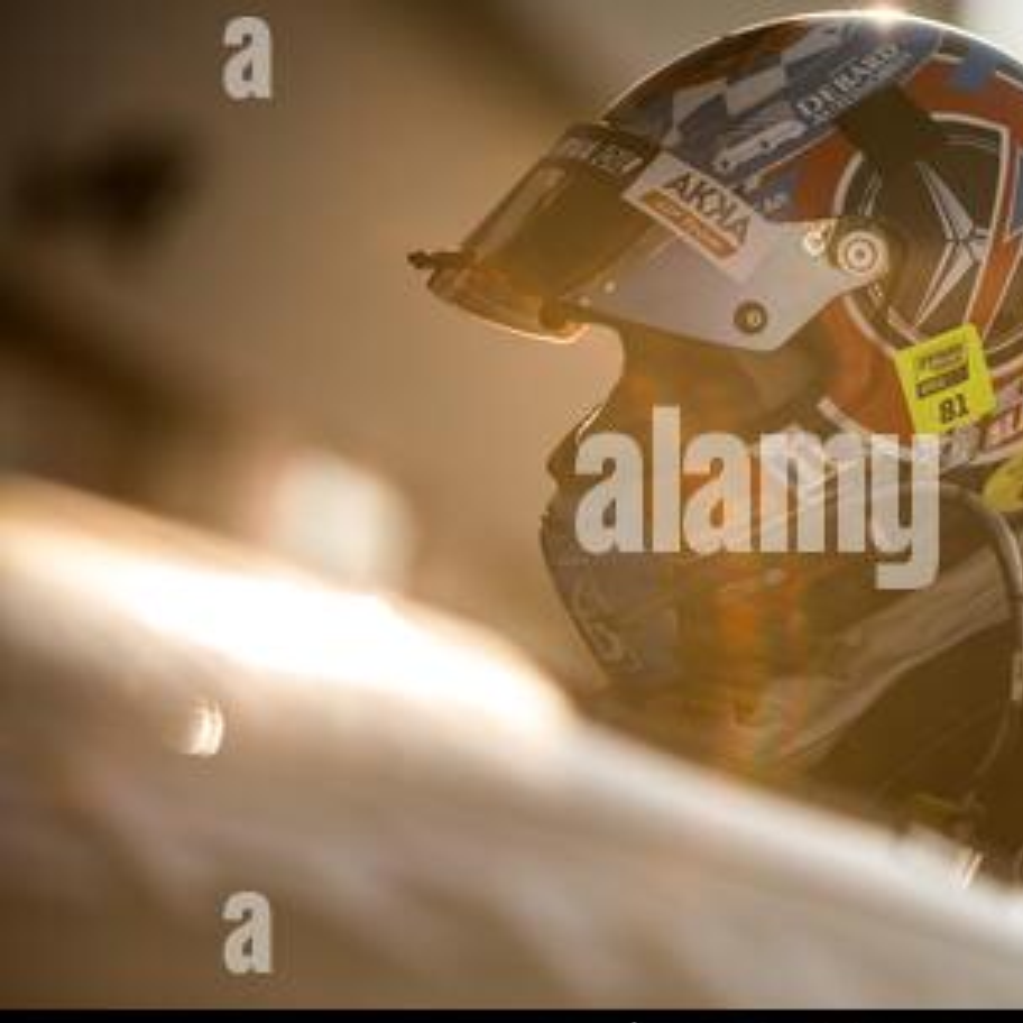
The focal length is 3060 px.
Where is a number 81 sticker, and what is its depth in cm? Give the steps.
Pixel: (947, 381)
Endpoints: (937, 432), (960, 328)
Span in pixels = √((960 − 937)² + (432 − 328)²) = 107 px
Physical span ≈ 4.7 cm
Depth = focal length × physical span ÷ span in pixels = 3060 × 4.7 ÷ 107 = 134.4 cm
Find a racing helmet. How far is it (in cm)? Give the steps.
Pixel: (822, 324)
Endpoints: (742, 762), (890, 15)
Span in pixels = √((890 − 742)² + (762 − 15)²) = 762 px
Physical span ≈ 33.7 cm
Depth = focal length × physical span ÷ span in pixels = 3060 × 33.7 ÷ 762 = 135.3 cm
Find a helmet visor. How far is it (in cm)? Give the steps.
Pixel: (647, 250)
Endpoints: (425, 260), (886, 270)
Span in pixels = √((886 − 425)² + (270 − 260)²) = 461 px
Physical span ≈ 20.3 cm
Depth = focal length × physical span ÷ span in pixels = 3060 × 20.3 ÷ 461 = 134.7 cm
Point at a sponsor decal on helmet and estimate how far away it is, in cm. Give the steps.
Pixel: (704, 213)
Endpoints: (644, 173), (762, 257)
Span in pixels = √((762 − 644)² + (257 − 173)²) = 145 px
Physical span ≈ 6.4 cm
Depth = focal length × physical span ÷ span in pixels = 3060 × 6.4 ÷ 145 = 135.1 cm
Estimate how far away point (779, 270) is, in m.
1.333
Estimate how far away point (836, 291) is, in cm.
134.1
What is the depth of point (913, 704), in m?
1.323
